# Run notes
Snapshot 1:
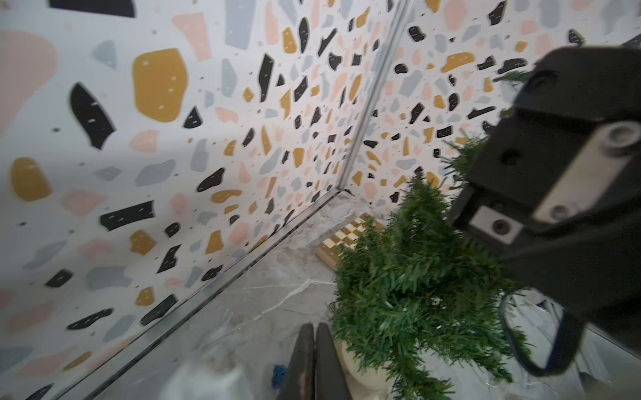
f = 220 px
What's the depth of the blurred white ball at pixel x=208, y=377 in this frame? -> About 322 millimeters
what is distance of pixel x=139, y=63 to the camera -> About 193 millimeters
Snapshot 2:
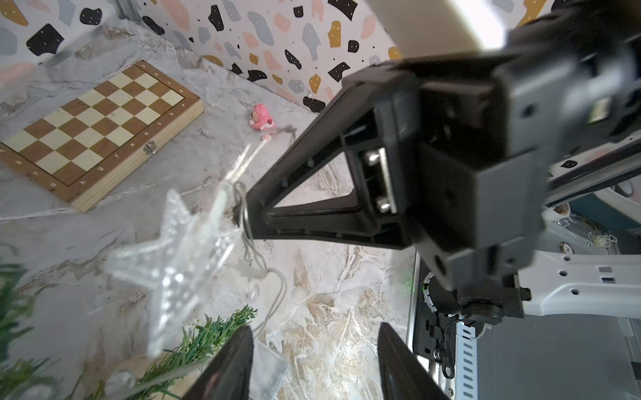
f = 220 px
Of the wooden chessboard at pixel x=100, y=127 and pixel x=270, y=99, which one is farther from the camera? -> Pixel x=270, y=99
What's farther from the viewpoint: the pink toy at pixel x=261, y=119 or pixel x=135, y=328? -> The pink toy at pixel x=261, y=119
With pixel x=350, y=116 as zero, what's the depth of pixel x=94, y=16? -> About 363 millimeters
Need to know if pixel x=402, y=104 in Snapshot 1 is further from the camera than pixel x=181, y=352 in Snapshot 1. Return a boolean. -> True
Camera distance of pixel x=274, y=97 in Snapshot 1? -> About 364 millimeters
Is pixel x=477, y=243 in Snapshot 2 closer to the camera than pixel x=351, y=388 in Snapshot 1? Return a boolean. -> True
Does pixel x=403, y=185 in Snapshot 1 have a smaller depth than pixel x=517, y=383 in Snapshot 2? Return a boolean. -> False
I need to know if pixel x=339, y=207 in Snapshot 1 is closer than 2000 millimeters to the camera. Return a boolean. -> True
